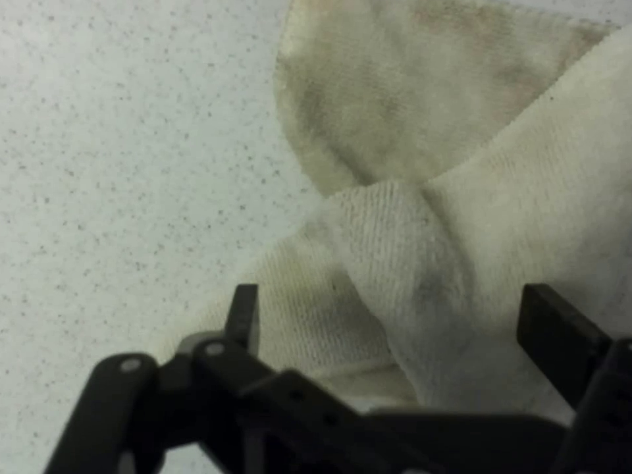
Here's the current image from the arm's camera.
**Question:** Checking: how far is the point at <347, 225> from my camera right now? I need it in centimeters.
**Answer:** 17.1 centimeters

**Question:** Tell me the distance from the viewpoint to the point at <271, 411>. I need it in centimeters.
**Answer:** 8.7 centimeters

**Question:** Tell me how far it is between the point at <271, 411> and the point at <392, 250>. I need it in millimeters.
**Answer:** 92 millimeters

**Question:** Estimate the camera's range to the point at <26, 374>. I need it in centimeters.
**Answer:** 22.5 centimeters

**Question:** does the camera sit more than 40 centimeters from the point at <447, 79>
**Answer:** no

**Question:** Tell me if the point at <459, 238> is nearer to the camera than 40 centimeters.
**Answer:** yes

